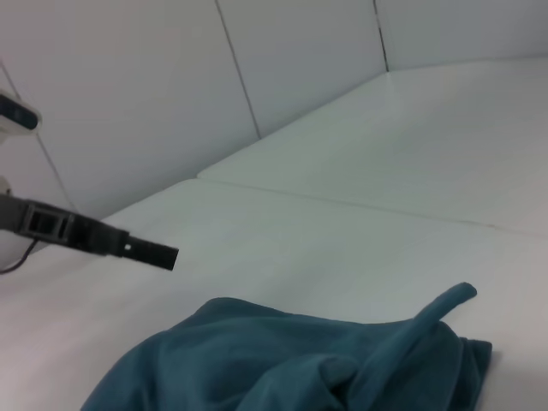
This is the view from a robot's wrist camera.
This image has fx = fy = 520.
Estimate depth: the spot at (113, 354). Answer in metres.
It's about 0.495 m away.
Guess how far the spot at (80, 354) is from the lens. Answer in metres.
0.514 m from the camera.
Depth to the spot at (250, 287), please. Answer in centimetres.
About 53.3 cm from the camera.
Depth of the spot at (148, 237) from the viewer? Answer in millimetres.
About 750 mm from the camera.
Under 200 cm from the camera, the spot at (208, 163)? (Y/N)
Y
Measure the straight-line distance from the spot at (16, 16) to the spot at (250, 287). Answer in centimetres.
About 61.8 cm apart.
